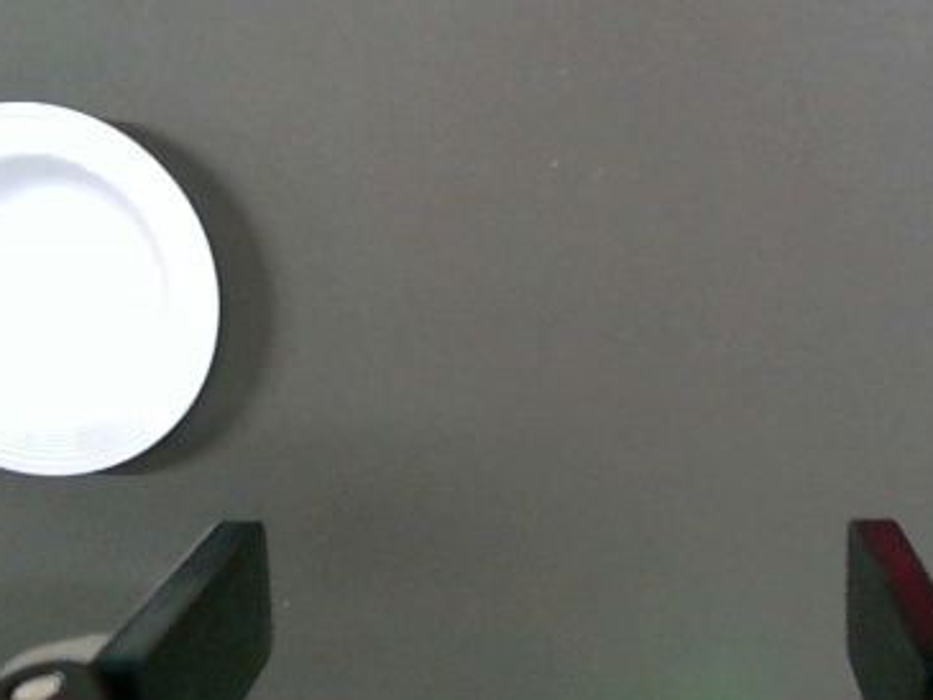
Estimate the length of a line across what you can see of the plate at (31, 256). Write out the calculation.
Real span: about 22.1 cm
Edge pixels: (37, 103), (37, 473)
Apparent span = 473 - 103 = 370 px
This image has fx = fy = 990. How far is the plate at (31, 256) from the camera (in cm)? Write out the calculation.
Depth = focal length * real span / apparent span = 990 * 22.1 / 370 = 59.1 cm
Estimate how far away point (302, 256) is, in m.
0.591
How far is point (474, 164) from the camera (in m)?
0.574
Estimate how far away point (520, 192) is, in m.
0.574
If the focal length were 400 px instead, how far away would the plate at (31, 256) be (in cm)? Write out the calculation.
Depth = focal length * real span / apparent span = 400 * 22.1 / 370 = 23.9 cm
